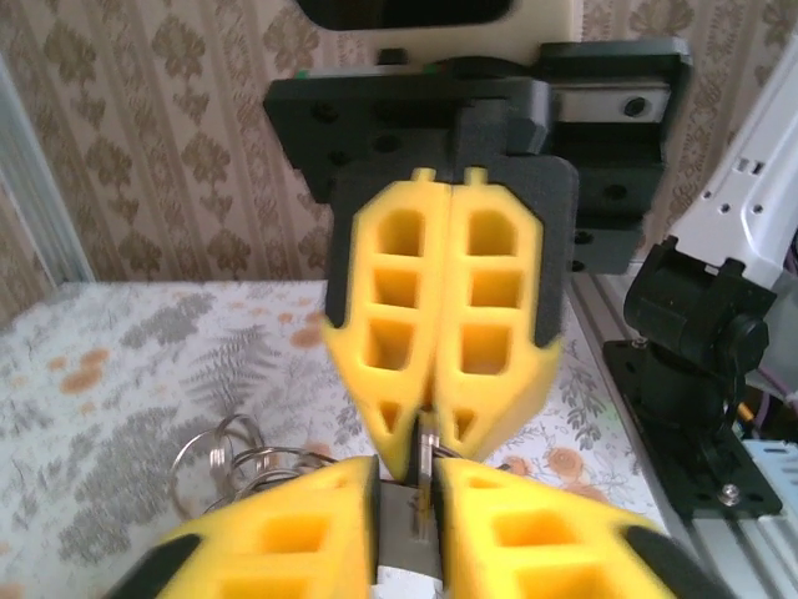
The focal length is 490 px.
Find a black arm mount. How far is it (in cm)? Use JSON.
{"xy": [700, 317], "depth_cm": 32.5}
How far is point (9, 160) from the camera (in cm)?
64.6
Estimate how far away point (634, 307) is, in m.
0.365
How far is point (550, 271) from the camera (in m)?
0.098
